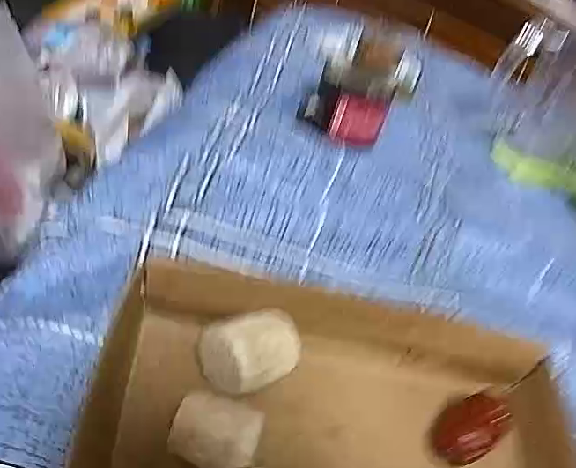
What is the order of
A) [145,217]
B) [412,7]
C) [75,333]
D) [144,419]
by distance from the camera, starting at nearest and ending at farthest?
[144,419], [75,333], [145,217], [412,7]

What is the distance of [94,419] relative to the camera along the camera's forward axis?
17.0 cm

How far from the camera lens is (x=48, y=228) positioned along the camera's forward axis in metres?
0.281

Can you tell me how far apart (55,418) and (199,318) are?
0.253 feet

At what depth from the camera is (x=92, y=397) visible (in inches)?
6.62

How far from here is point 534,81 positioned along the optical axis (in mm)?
448

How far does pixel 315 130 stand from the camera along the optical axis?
0.397 meters

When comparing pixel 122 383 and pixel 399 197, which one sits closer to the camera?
pixel 122 383

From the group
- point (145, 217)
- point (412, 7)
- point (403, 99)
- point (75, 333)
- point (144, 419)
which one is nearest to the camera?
point (144, 419)

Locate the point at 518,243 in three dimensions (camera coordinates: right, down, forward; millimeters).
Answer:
(167, 2, 370)

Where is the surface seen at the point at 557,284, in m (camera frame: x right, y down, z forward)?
(0.191, 0.029, 0.350)

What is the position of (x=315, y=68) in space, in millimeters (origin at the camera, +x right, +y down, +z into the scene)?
(26, -157, 494)

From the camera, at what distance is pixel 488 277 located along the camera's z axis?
1.081 feet

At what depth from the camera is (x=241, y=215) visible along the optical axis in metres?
0.296

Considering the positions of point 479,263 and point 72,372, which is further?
point 479,263

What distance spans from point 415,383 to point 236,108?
0.239 metres

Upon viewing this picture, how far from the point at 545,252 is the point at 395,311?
20.2 centimetres

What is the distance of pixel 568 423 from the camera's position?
0.721 ft

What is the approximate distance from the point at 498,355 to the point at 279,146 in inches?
7.76

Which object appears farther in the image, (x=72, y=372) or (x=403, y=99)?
(x=403, y=99)

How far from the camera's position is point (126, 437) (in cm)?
19.2

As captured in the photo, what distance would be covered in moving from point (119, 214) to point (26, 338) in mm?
89

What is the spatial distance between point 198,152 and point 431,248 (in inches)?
6.08
